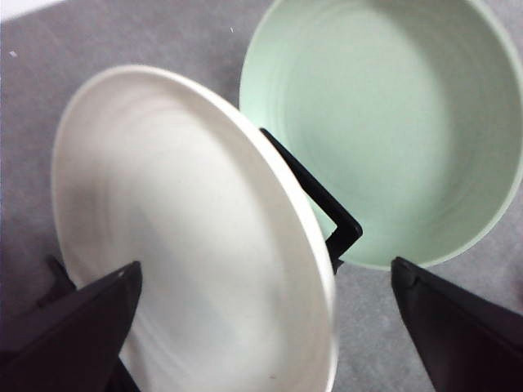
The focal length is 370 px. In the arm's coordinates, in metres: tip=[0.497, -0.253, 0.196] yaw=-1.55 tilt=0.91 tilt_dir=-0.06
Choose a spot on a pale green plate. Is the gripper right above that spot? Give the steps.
Pale green plate: pixel (393, 95)
Spot straight below the gripper: (258, 323)
Offset right in the picture ≈ 0.085 m
Offset up in the picture ≈ 0.142 m
Picture right, in the arm's axes = (cos(yaw), sin(yaw)) = (cos(-1.55), sin(-1.55)) = (0.021, -1.000)
Picture up, in the arm's axes = (-sin(yaw), cos(yaw)) = (1.000, 0.021)
Move = offset right · picture right + offset up · picture up = 0.085 · (0.021, -1.000) + 0.142 · (1.000, 0.021) = (0.144, -0.082) m
New position = tip + move = (0.497, -0.253) + (0.144, -0.082) = (0.641, -0.335) m
Distance to move = √(0.144² + (-0.082)²) = 0.166 m
Lined up (within 0.02 m)? 0.166 ≥ 0.02, so no
